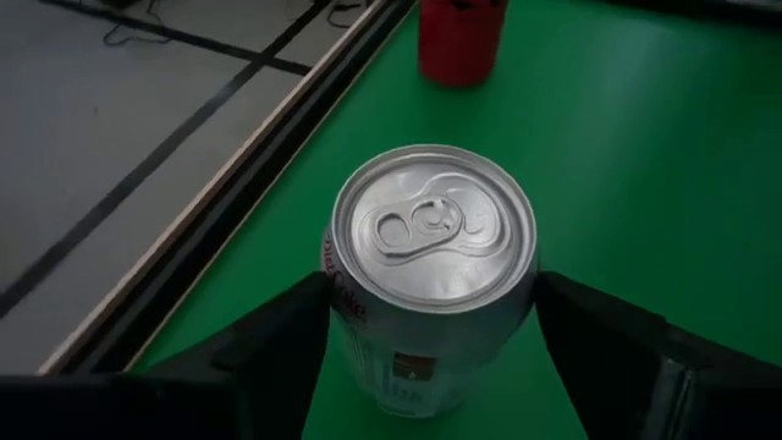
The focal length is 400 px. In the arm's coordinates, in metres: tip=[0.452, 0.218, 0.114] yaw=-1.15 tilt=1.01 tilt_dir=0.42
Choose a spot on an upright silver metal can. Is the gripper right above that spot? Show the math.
Upright silver metal can: pixel (430, 264)
Where the gripper would land: (430, 293)
Gap right in the image ≈ -0.002 m
Gap up in the image ≈ -0.001 m
Image right, in the arm's axes = (cos(yaw), sin(yaw)) = (cos(-1.15), sin(-1.15)) = (0.408, -0.913)
Image up, in the arm's axes = (-sin(yaw), cos(yaw)) = (0.913, 0.408)
Move = gap right × image right + gap up × image up = -0.002 × (0.408, -0.913) + (-0.001) × (0.913, 0.408) = (-0.002, 0.001) m
Goal = tip + move = (0.452, 0.218) + (-0.002, 0.001) = (0.450, 0.219) m
Distance to move = √((-0.002)² + 0.001²) = 0.002 m
Lined up (within 0.02 m)? 0.002 < 0.02, so yes
